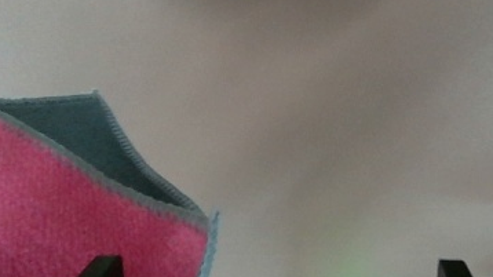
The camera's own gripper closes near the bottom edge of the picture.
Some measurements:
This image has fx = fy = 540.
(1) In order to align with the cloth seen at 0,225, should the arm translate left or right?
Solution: left
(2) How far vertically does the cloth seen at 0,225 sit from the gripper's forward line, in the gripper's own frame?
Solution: up by 0.012 metres
